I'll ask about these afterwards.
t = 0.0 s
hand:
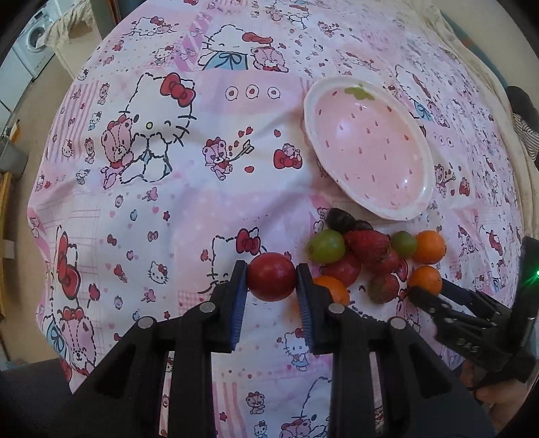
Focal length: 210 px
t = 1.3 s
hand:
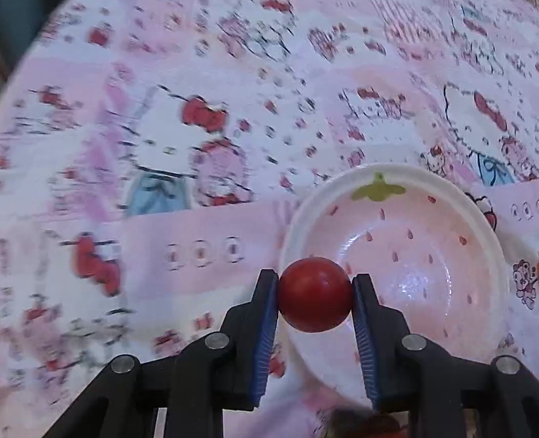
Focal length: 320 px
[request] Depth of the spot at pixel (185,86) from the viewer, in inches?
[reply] 11.0 in.
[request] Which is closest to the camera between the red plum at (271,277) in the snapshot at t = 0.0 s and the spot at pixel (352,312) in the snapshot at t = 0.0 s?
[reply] The spot at pixel (352,312) in the snapshot at t = 0.0 s.
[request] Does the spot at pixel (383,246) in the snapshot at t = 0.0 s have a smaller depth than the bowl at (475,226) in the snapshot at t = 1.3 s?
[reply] Yes.
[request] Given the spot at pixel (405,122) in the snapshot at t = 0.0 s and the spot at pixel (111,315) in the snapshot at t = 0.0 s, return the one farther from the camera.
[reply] The spot at pixel (405,122) in the snapshot at t = 0.0 s.
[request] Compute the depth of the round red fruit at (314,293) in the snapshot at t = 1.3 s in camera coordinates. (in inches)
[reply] 4.2 in.
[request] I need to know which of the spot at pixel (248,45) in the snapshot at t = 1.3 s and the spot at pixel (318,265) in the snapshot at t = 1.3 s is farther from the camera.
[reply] The spot at pixel (248,45) in the snapshot at t = 1.3 s.
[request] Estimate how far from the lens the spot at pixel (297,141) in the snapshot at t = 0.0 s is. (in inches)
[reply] 7.8 in.
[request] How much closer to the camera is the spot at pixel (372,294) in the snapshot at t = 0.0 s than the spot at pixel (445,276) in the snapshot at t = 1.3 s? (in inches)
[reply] 2.9 in.
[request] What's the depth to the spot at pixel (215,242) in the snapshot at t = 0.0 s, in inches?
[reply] 6.1 in.
